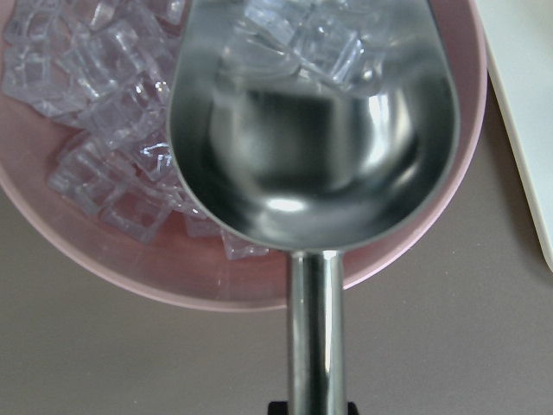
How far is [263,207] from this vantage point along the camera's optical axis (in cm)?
11.2

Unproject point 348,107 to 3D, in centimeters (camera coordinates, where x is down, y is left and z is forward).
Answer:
(-2.9, -2.1, 11.6)

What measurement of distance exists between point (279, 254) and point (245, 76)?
0.321 ft

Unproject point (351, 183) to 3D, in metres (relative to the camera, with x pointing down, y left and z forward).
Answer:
(-0.006, -0.021, 0.114)

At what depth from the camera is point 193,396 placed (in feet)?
0.75

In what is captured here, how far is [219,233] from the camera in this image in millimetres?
194

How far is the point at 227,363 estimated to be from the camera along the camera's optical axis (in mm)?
233

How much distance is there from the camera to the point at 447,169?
0.11 meters

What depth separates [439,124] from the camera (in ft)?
0.37

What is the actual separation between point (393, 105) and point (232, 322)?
0.543 feet

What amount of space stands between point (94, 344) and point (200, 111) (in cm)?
16.8

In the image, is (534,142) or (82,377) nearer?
(82,377)

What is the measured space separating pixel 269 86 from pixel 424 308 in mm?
195

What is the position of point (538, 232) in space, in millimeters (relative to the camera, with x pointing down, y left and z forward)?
(17, -173, 264)

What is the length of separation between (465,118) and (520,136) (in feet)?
0.47

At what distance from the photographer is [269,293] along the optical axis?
15.0 cm

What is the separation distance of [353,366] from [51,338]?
175 mm

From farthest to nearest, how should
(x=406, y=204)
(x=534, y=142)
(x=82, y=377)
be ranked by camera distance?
(x=534, y=142) → (x=82, y=377) → (x=406, y=204)

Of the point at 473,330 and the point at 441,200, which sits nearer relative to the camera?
the point at 441,200

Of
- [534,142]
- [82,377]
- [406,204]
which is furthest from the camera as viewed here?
[534,142]

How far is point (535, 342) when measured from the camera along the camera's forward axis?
0.26 meters

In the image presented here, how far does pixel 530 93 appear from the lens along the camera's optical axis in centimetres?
27.5

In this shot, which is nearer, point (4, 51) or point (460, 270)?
point (4, 51)
